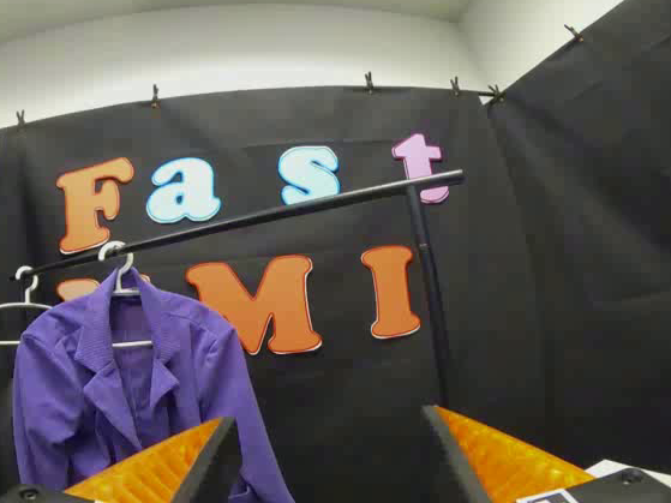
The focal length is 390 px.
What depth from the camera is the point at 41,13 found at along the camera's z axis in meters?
1.45

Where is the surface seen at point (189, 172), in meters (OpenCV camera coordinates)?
(-0.486, -0.301, 1.199)

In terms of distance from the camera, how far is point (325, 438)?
1.09m

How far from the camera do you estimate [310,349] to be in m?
1.14

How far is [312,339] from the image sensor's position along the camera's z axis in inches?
45.26

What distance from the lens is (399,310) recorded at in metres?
1.22

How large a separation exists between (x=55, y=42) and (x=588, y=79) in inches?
115.43

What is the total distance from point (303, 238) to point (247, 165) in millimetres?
345

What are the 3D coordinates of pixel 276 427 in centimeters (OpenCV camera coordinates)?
(-17.6, 61.7, 106.9)

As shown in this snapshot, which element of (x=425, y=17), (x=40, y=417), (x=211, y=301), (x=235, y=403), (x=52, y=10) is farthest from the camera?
(x=425, y=17)

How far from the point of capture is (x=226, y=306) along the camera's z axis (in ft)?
3.63

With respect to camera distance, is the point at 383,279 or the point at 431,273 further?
the point at 383,279

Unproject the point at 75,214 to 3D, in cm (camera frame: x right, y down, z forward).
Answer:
(-87.0, -14.3, 108.0)

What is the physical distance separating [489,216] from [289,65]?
1.63m

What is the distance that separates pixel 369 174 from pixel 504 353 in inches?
34.34

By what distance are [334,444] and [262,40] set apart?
2.48 m

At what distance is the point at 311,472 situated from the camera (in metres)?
1.05

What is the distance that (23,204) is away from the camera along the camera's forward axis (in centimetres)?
105.6

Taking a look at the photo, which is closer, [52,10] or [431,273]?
[431,273]

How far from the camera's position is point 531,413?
1219 mm

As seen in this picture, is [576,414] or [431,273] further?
[576,414]

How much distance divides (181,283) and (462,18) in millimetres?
3008

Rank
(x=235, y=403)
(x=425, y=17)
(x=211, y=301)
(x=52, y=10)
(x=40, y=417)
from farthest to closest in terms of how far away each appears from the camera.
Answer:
(x=425, y=17), (x=52, y=10), (x=211, y=301), (x=235, y=403), (x=40, y=417)
